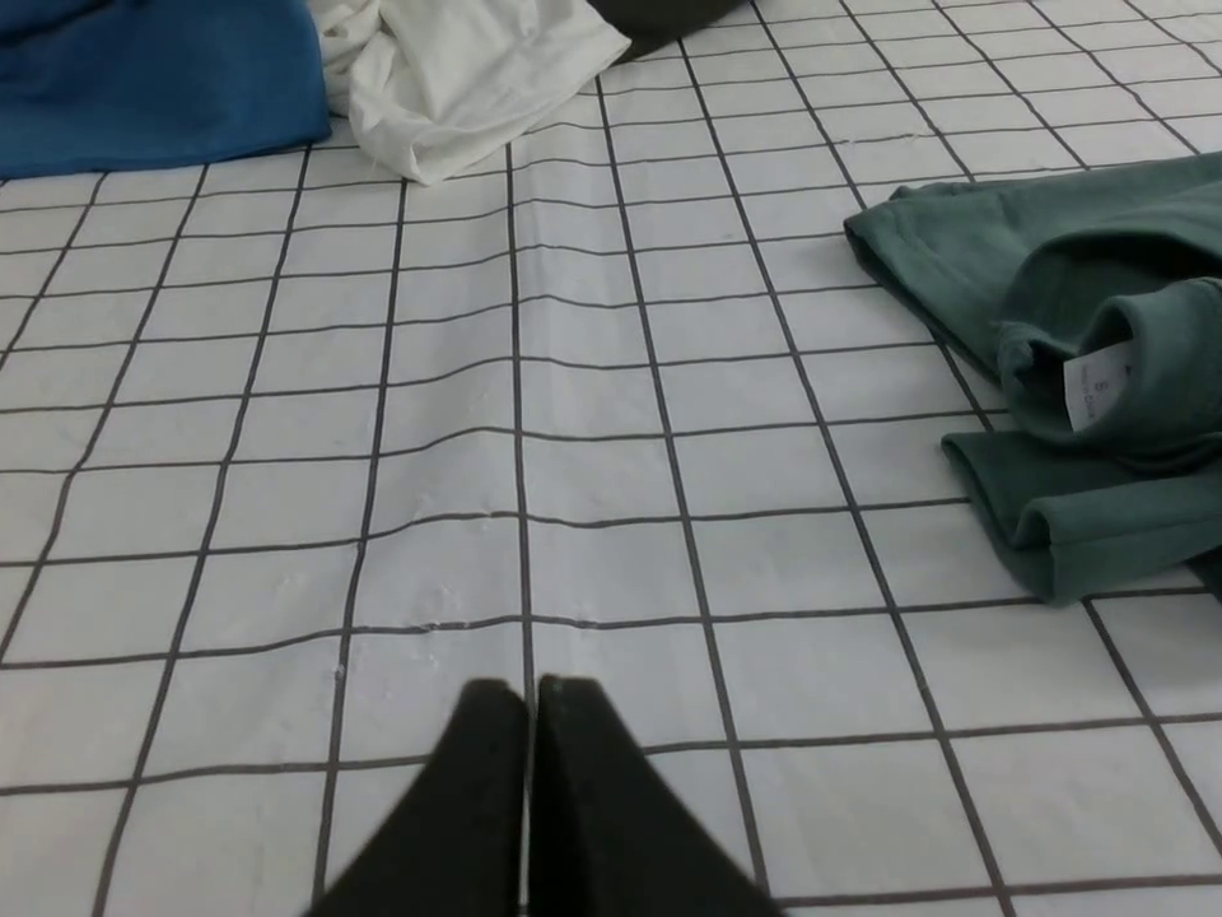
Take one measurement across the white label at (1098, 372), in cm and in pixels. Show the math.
Actual span ≈ 1.6 cm
Edges: (1093, 351), (1108, 411)
Span in pixels = sqrt((1108 - 1093)^2 + (411 - 351)^2) = 62 px
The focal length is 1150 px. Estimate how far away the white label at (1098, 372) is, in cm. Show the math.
Depth = focal length * actual span / span in pixels = 1150 * 1.6 / 62 = 29.7 cm
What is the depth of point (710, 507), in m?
0.33
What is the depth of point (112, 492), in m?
0.36
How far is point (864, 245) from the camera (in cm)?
42.8
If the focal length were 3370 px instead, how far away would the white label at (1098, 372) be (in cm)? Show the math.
Depth = focal length * actual span / span in pixels = 3370 * 1.6 / 62 = 87.0 cm
